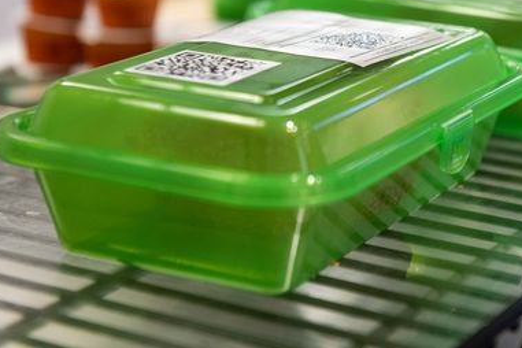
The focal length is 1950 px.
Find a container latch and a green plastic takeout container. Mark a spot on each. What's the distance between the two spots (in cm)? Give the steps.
Container latch: pixel (456, 143), depth ~ 89.8 cm
Green plastic takeout container: pixel (261, 143), depth ~ 81.7 cm
Difference in the image plane ~ 8.5 cm
Depth difference = 89.8 - 81.7 = 8.1 cm
Straight-line distance = sqrt(difference in the image plane**2 + depth difference**2) = sqrt(8.5**2 + 8.1**2) = 11.7 cm
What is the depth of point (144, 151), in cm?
82.8
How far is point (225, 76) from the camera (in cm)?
85.4
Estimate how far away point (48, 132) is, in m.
0.851
